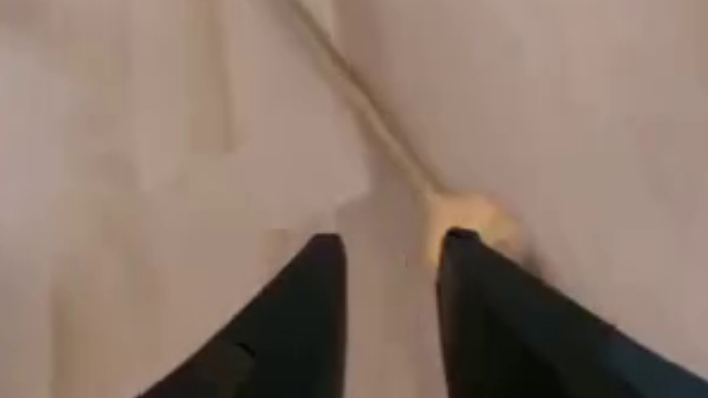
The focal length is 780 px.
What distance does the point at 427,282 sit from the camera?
0.21 meters

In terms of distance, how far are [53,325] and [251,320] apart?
231 mm

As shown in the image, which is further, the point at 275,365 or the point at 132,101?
the point at 132,101

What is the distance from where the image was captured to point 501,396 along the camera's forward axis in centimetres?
8.7

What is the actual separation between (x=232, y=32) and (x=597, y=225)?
0.487ft

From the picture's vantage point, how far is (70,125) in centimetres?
31.0

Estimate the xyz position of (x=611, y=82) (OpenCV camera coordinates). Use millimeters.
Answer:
(65, -30, 197)

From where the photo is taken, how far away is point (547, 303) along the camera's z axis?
8.4cm

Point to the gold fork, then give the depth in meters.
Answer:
(282, 5), 0.264 meters

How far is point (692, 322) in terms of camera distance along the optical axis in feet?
0.57

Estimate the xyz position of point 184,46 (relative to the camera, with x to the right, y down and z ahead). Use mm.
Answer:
(-64, -58, 286)

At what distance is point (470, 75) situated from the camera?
0.718 ft

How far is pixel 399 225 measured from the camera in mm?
219

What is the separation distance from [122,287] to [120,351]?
2.2cm

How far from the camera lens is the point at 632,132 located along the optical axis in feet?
0.63

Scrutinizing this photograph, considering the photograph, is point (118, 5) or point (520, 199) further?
point (118, 5)

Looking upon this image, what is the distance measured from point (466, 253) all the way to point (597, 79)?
0.380 feet

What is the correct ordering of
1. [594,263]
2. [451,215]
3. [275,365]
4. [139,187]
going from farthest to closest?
[139,187]
[451,215]
[594,263]
[275,365]
